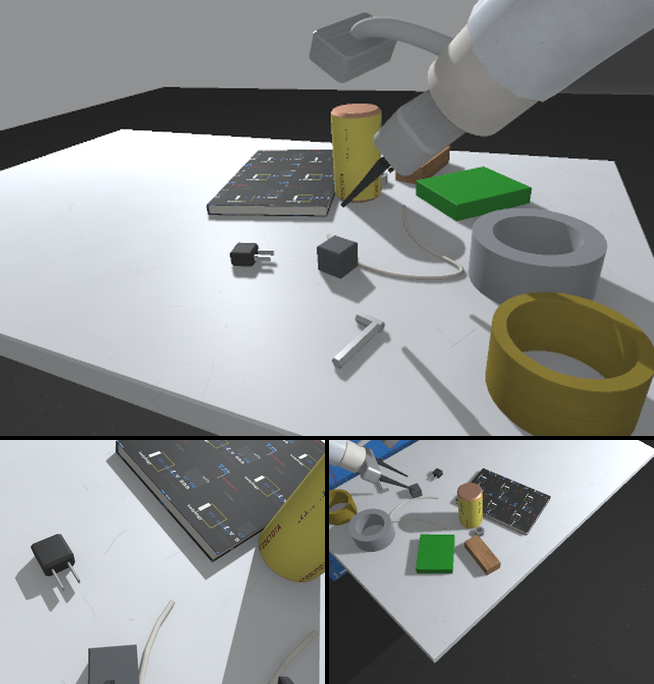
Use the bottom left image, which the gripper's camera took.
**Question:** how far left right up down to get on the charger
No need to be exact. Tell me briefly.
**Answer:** I'd say 10 centimetres left and 3 centimetres up.

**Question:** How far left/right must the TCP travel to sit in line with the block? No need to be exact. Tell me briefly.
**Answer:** About 4 centimetres left, I think.

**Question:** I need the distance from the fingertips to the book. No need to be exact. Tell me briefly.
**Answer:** Roughly 22 centimetres.

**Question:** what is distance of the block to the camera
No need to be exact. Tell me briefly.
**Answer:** Depth: 16 centimetres.

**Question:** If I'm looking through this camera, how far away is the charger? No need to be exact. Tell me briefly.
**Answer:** About 21 centimetres from the camera.

